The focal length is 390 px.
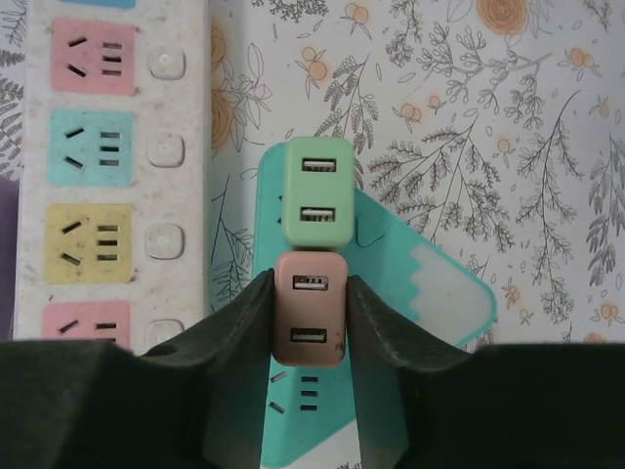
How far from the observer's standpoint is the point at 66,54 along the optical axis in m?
0.169

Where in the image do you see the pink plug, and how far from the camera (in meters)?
[311,308], 0.134 meters

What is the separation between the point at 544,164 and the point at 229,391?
266 mm

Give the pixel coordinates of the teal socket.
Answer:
(430,293)

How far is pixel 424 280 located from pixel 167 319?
12.0cm

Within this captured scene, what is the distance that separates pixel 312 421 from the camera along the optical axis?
173 mm

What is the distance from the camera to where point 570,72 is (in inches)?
10.55

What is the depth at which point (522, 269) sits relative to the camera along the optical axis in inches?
9.63

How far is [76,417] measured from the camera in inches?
1.21

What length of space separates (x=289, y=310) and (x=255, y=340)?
1.84 inches

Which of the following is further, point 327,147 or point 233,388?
point 327,147

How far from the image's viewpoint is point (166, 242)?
17.0 centimetres

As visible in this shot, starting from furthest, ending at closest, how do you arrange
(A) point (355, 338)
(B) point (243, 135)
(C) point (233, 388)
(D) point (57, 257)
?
(B) point (243, 135) → (D) point (57, 257) → (A) point (355, 338) → (C) point (233, 388)

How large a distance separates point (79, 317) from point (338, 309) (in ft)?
0.363

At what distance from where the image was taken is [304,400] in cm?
17.4

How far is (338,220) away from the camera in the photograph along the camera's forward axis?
0.136 metres

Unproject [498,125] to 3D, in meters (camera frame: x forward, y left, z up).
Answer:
(0.251, -0.121, 0.071)

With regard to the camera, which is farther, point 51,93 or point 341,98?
point 341,98

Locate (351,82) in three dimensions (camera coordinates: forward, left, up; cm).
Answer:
(23.1, -2.2, 9.1)
